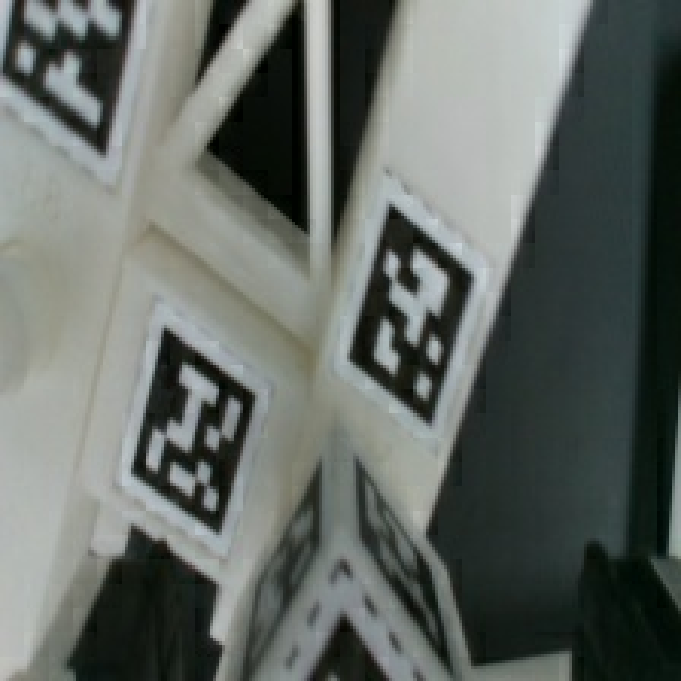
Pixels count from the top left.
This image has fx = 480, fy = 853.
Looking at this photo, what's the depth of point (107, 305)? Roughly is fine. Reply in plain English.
10 cm.
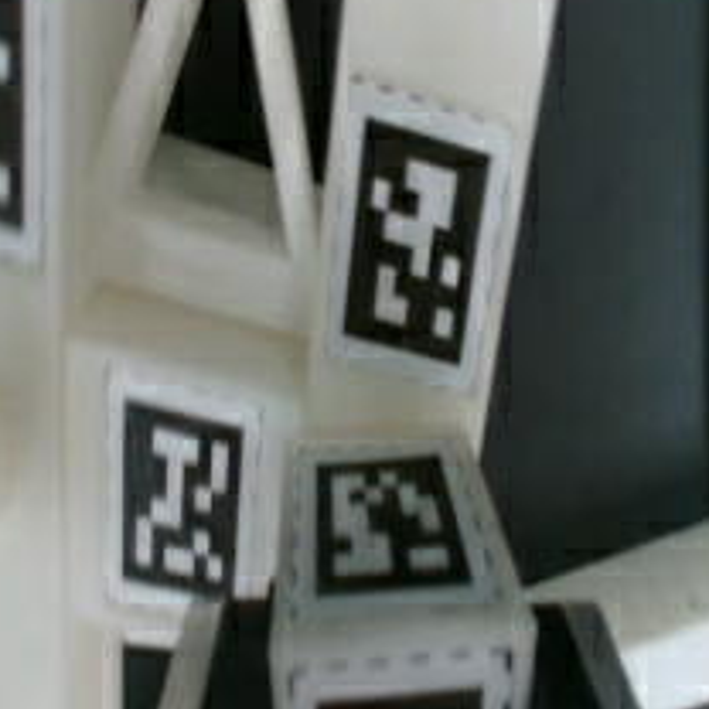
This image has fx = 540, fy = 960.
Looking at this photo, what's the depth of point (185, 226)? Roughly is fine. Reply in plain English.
9 cm.
